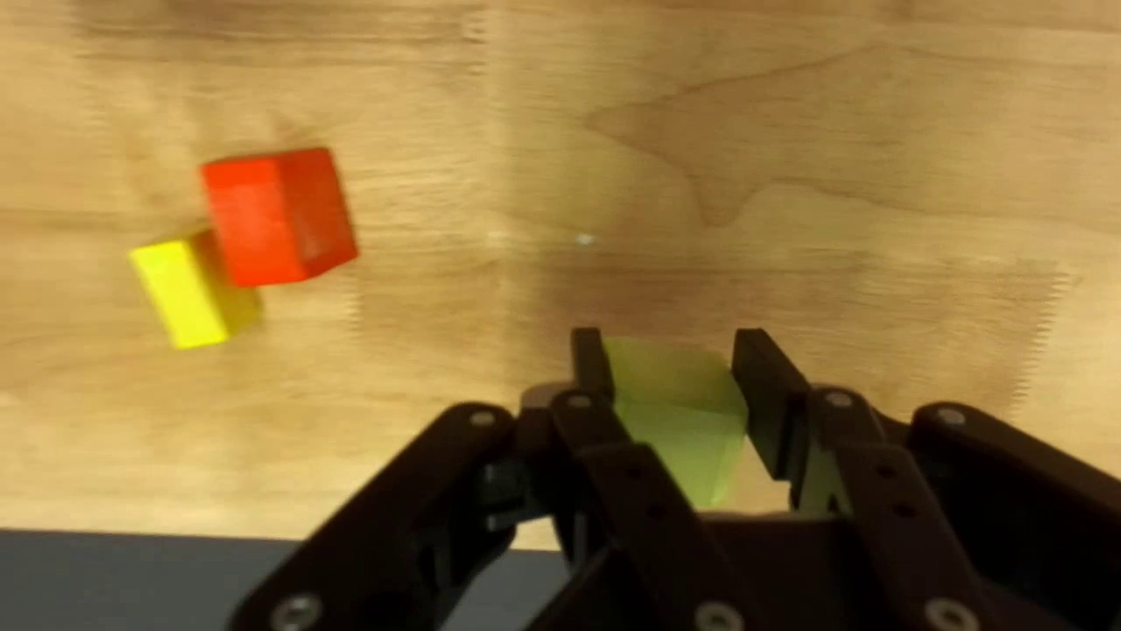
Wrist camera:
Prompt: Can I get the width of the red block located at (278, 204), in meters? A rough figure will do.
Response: Approx. 0.04m

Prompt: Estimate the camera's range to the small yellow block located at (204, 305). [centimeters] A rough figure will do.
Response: Approx. 22cm

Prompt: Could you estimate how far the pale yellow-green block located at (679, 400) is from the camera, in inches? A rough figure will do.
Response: Approx. 6in

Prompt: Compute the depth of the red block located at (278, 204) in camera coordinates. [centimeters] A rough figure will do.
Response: Approx. 20cm

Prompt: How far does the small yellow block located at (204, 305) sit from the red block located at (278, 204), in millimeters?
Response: Approx. 47mm

